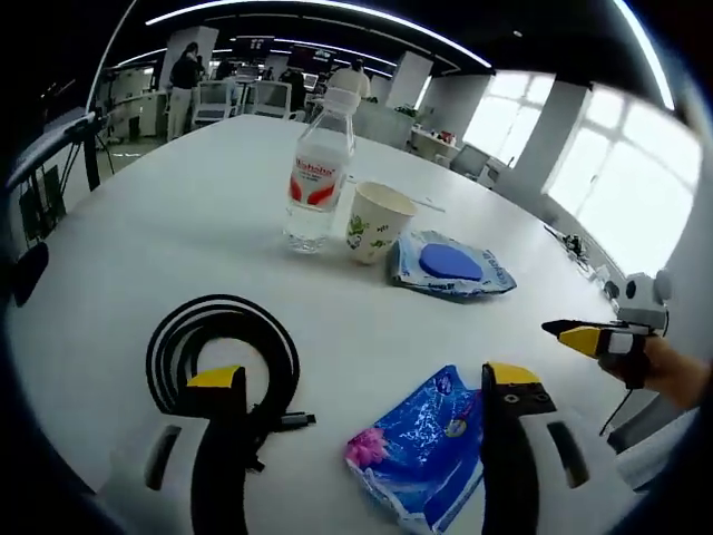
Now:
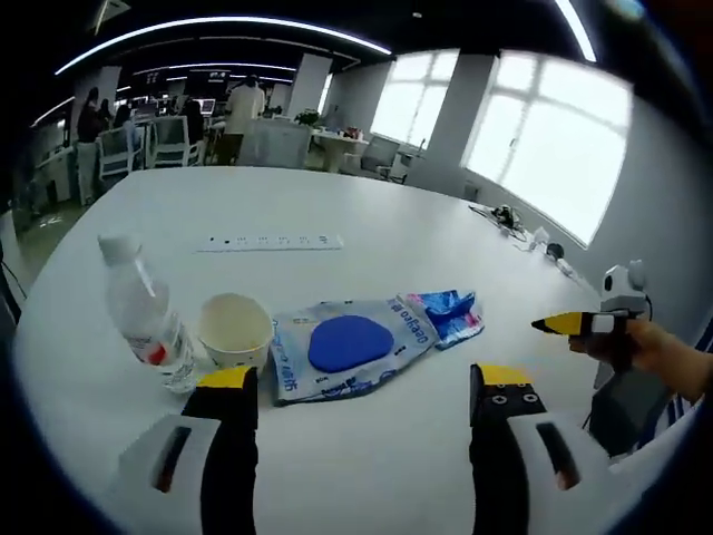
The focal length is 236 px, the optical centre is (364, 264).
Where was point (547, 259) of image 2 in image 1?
[603, 294]
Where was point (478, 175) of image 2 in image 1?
[557, 204]
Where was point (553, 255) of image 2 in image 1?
[608, 293]
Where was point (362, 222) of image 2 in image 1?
[458, 201]
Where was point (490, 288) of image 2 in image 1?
[553, 284]
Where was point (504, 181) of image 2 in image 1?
[580, 215]
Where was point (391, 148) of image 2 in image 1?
[481, 160]
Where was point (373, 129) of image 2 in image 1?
[466, 138]
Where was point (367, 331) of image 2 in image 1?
[464, 261]
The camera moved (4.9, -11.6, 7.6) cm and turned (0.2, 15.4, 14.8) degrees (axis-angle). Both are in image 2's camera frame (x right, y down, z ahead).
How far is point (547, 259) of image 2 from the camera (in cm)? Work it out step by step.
In image 1: (603, 294)
Lens distortion: too large to triangulate
Depth by eye ~ 99.7 cm
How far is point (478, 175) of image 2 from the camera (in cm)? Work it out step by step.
In image 1: (557, 204)
Lens distortion: too large to triangulate
Depth by eye ~ 227.0 cm
